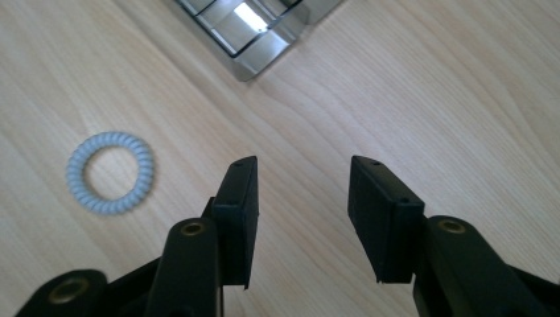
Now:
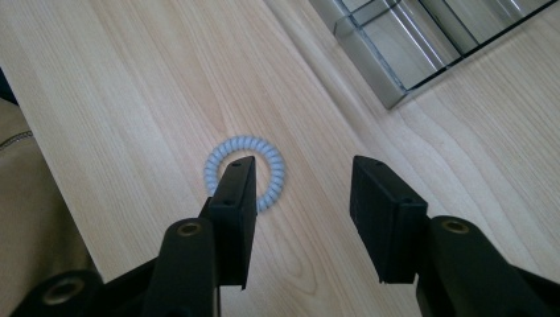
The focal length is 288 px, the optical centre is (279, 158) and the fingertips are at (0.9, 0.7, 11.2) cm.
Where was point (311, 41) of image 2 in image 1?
[161, 28]
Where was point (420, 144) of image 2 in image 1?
[282, 110]
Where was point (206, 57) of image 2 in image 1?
[53, 60]
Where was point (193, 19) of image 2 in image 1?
[32, 22]
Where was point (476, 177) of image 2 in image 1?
[344, 138]
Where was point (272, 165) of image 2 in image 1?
[139, 156]
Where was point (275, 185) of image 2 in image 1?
[144, 176]
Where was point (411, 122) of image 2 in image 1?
[270, 90]
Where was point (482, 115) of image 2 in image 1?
[333, 73]
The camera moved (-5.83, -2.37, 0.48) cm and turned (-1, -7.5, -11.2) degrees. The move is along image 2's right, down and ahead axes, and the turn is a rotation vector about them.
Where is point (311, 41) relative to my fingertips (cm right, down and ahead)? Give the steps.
Same point in image 1: (161, 28)
Lens distortion: small
Corrected for the turn = (161, 28) rotated by (1, 7.5, 11.2) degrees = (229, 11)
Shift in x = 229 − 311 = -82 px
Pixels from centre = 229 − 279 = -50 px
Depth = (focal length × move right − pixels from centre × move ahead) ÷ shift = (288 × (-5.83) − (-50) × 0.48) ÷ (-82) = (-1679.04 − (-24)) ÷ (-82) = -1655.04 ÷ (-82) = 20.2 cm
Right of the camera = (x − centre x) × depth ÷ focal length = (311 − 279) × 20.2 ÷ 288 = 2.2 cm
Down from the camera = (y − centre y) × depth ÷ focal length = (41 − 158) × 20.2 ÷ 288 = -8.2 cm
From the fingertips = (right, down, depth) − fingertips = (2.2, -8.2, 20.2) − (0.9, 0.7, 11.2) = (1.3, -8.9, 9.0) cm
Between the fingers? no
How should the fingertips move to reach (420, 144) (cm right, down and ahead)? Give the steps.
Same point in image 1: (282, 110)
Lens distortion: small
Corrected for the turn = (282, 110) rotated by (1, 7.5, 11.2) degrees = (330, 109)
Shift in x = 330 − 420 = -90 px
Pixels from centre = 330 − 279 = 51 px
Depth = (focal length × move right − pixels from centre × move ahead) ÷ shift = (288 × (-5.83) − 51 × 0.48) ÷ (-90) = (-1679.04 − 24.48) ÷ (-90) = -1703.52 ÷ (-90) = 18.9 cm
Right of the camera = (x − centre x) × depth ÷ focal length = (420 − 279) × 18.9 ÷ 288 = 9.3 cm
Down from the camera = (y − centre y) × depth ÷ focal length = (144 − 158) × 18.9 ÷ 288 = -0.9 cm
From the fingertips = (right, down, depth) − fingertips = (9.3, -0.9, 18.9) − (0.9, 0.7, 11.2) = (8.4, -1.6, 7.7) cm
Between the fingers? no
